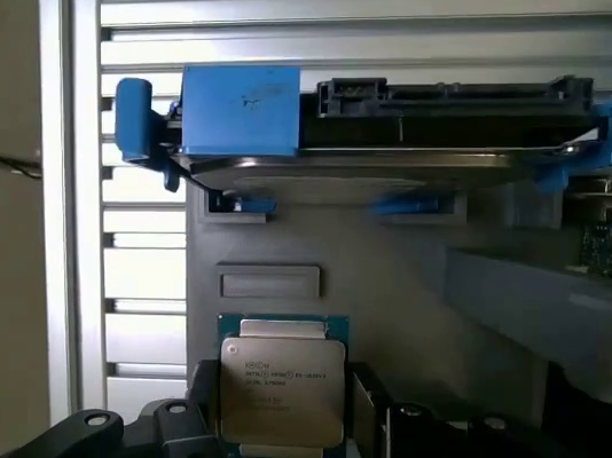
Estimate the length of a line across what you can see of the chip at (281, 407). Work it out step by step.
Physical size ≈ 3.2 cm
Edge pixels: (280, 445), (284, 338)
Size in pixels = √((284 - 280)² + (445 - 338)²) = 107 px
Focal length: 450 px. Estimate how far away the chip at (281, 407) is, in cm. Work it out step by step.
Distance = focal length · physical size / size in pixels = 450 · 3.2 / 107 = 13.5 cm
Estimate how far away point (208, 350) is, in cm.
25.3
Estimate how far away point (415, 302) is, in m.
0.245
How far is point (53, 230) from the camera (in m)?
0.262
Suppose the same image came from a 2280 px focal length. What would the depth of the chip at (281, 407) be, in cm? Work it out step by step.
Distance = focal length · physical size / size in pixels = 2280 · 3.2 / 107 = 68.2 cm
